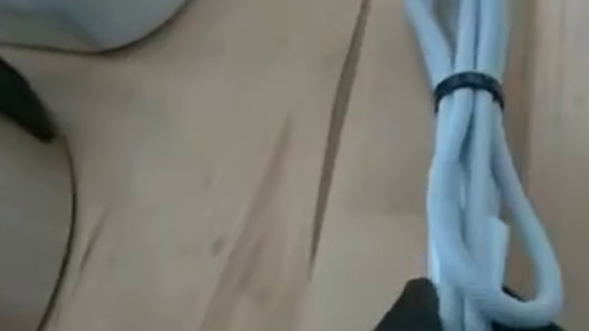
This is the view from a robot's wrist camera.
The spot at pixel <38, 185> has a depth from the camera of 14.1 cm.
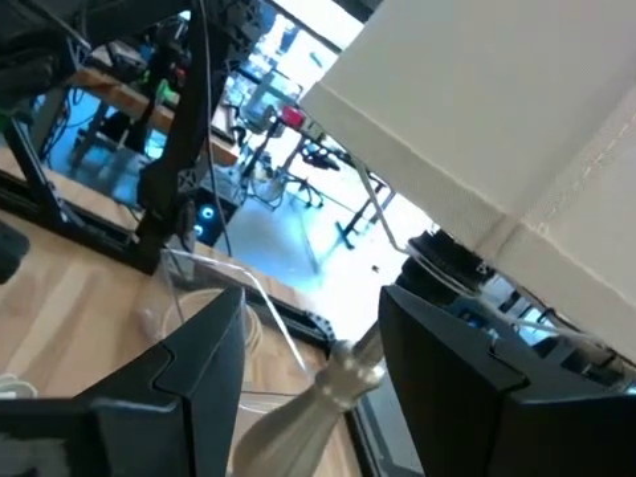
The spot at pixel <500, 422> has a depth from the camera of 6.7 cm.
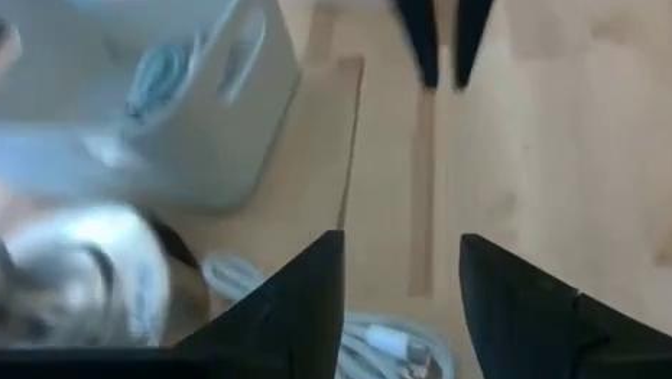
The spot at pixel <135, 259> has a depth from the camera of 21.4 cm.
